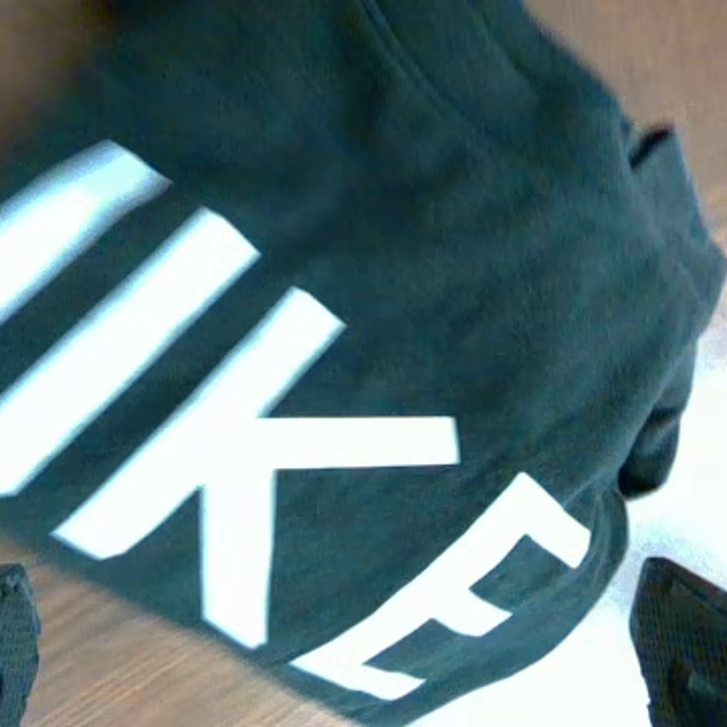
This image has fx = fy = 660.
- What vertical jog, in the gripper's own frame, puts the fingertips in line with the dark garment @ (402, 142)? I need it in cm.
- 4.9 cm up
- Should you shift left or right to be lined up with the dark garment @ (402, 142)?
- right
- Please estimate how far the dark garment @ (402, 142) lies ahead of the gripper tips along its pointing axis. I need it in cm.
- 10.8 cm
